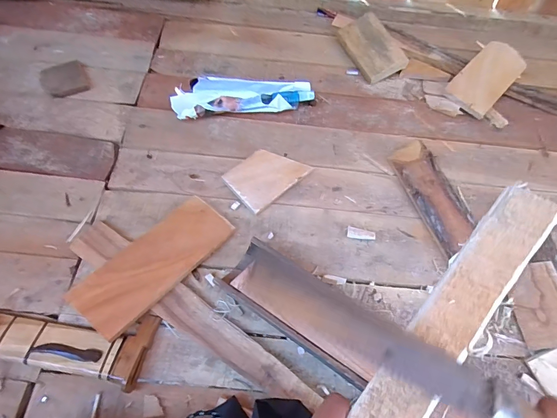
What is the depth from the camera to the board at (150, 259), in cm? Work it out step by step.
Opposite edges: (87, 321), (215, 210)
True span across the view ≈ 25.1 cm
Apparent span = √((215 - 87)² + (321 - 210)²) = 169 px
Focal length ≈ 350 px
Depth = focal length × true span / apparent span = 350 × 25.1 / 169 = 52.0 cm
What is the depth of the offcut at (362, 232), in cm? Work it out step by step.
Opposite edges: (346, 231), (375, 237)
True span across the view ≈ 4.9 cm
Apparent span = √((375 - 346)² + (237 - 231)²) = 30 px
Depth = focal length × true span / apparent span = 350 × 4.9 / 30 = 57.2 cm
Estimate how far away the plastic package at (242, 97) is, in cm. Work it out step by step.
Opposite edges: (169, 102), (314, 91)
True span across the view ≈ 28.3 cm
Apparent span = √((314 - 169)² + (102 - 91)²) = 145 px
Depth = focal length × true span / apparent span = 350 × 28.3 / 145 = 68.3 cm
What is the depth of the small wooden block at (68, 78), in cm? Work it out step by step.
Opposite edges: (41, 86), (87, 73)
True span across the view ≈ 9.2 cm
Apparent span = √((87 - 41)² + (86 - 73)²) = 48 px
Depth = focal length × true span / apparent span = 350 × 9.2 / 48 = 67.1 cm
